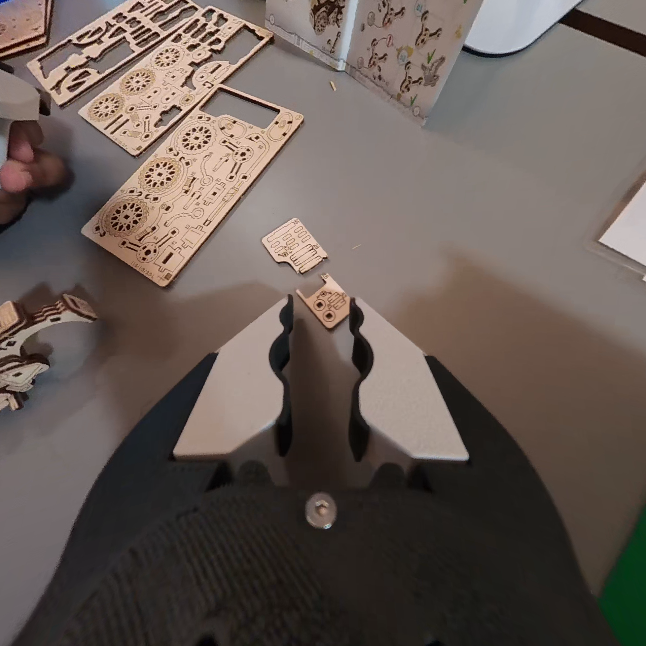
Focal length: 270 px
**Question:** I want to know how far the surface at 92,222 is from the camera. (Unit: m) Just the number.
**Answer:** 0.200

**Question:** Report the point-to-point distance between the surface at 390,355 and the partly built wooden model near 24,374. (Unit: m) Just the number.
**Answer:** 0.201

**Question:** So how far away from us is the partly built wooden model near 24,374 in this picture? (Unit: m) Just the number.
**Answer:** 0.153

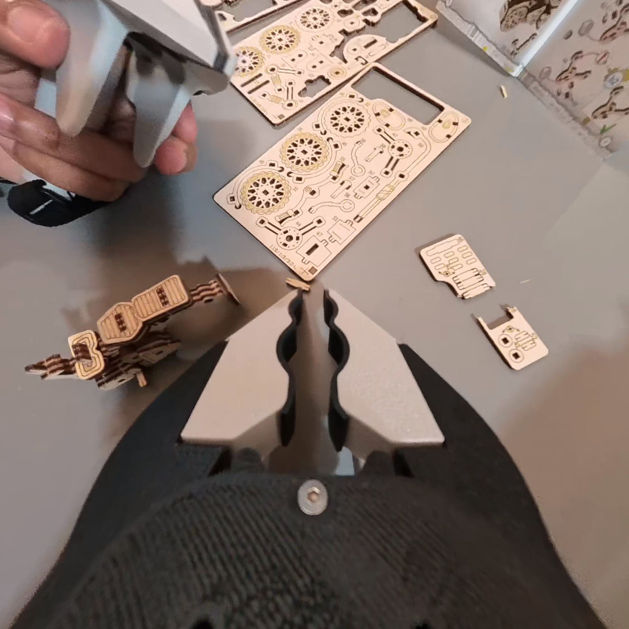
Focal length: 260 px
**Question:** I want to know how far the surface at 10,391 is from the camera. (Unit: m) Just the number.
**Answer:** 0.151

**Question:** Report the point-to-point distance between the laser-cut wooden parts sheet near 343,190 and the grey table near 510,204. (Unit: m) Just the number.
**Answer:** 0.106

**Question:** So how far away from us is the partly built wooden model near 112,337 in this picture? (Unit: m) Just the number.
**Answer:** 0.116

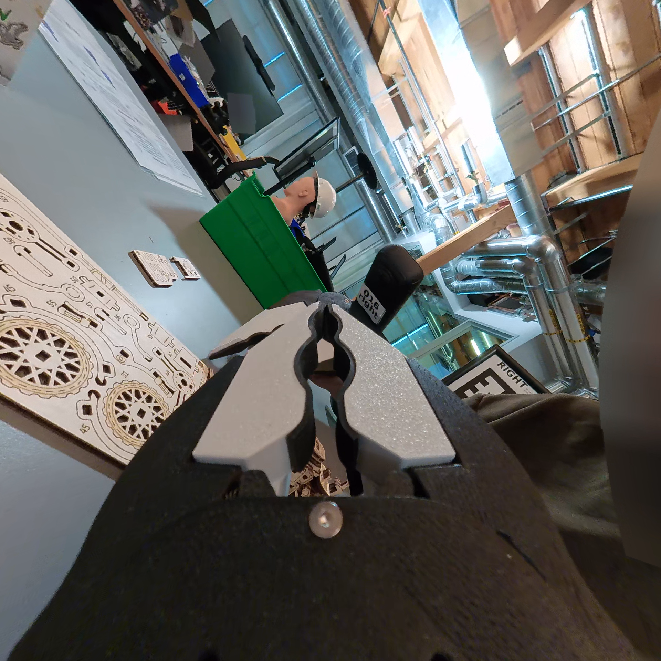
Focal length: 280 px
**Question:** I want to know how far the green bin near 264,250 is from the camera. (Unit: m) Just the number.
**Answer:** 0.409

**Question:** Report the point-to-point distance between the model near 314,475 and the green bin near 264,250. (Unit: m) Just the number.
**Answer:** 0.319

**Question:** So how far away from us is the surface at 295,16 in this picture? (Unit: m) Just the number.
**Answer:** 4.517

